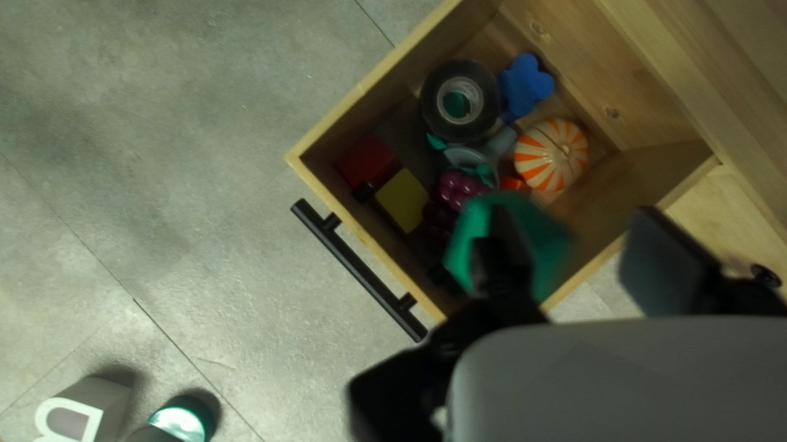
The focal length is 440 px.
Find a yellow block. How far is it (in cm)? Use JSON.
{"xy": [403, 197], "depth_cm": 34.3}
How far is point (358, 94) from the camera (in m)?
0.222
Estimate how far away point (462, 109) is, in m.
0.310
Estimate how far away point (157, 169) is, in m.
0.368
